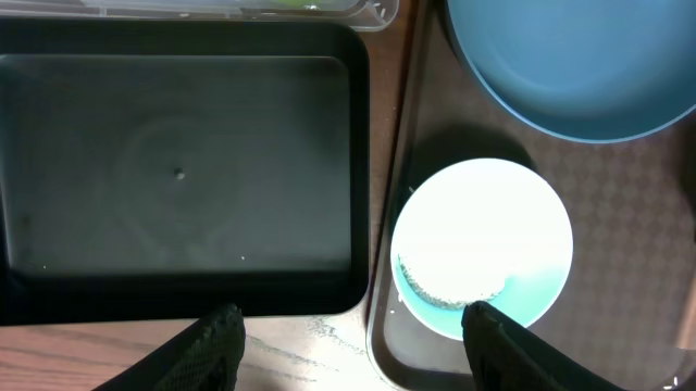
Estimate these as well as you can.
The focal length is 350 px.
(1) Is the part of the black tray @ 185,125 lost if only the left half of the frame is kept? Format: JSON
Solution: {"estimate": "no"}
(2) Suppose a toy car drives from the black tray @ 185,125 straight to the photo's left side. Does it have to cross the middle of the photo? Format: JSON
Solution: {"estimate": "no"}
(3) I want a half-size crop that includes the part of the blue dish @ 583,63. Which half do I discard, left or right? Format: JSON
Solution: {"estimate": "left"}
